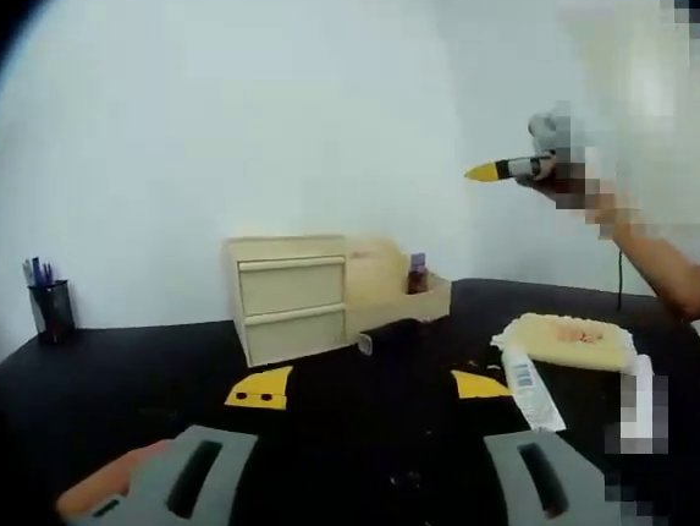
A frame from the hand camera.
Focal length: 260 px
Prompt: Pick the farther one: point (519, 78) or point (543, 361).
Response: point (519, 78)

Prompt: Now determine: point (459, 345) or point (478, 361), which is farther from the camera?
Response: point (459, 345)

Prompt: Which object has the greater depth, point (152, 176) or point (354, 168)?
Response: point (354, 168)

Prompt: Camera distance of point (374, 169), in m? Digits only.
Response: 0.59

